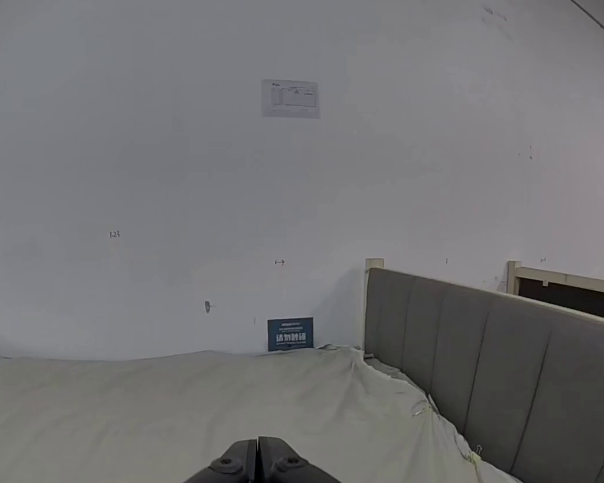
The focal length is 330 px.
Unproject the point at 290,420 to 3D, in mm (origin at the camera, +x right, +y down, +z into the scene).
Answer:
(-20, 394, 657)

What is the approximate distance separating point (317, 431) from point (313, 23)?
4.932 feet

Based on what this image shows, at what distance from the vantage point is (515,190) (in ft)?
4.93

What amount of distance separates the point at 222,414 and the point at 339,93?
48.45 inches

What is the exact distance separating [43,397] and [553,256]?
7.880ft

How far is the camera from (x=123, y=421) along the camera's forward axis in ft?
1.98

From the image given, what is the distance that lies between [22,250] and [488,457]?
1602 mm

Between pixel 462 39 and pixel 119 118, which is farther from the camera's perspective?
pixel 462 39

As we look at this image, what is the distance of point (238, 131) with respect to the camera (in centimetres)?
119.8

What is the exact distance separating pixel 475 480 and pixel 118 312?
1.21 meters

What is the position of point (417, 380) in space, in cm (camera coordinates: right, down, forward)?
(30.8, 34.7, 77.2)

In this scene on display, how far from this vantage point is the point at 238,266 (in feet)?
3.92

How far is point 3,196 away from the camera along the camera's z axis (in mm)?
969

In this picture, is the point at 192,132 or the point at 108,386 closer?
the point at 108,386

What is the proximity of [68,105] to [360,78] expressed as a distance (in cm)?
119.2

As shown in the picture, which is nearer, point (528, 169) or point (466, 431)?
point (466, 431)

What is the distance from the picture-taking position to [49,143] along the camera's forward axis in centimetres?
102.1

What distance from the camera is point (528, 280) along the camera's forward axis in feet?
4.61

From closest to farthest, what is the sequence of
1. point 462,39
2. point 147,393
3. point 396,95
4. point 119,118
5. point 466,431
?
point 466,431 < point 147,393 < point 119,118 < point 396,95 < point 462,39

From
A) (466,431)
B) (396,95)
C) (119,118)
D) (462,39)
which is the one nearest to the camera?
(466,431)

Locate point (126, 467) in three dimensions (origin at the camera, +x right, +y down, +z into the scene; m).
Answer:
(-0.318, 0.407, 0.446)

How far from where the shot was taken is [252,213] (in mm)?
1209

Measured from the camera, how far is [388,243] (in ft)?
4.37
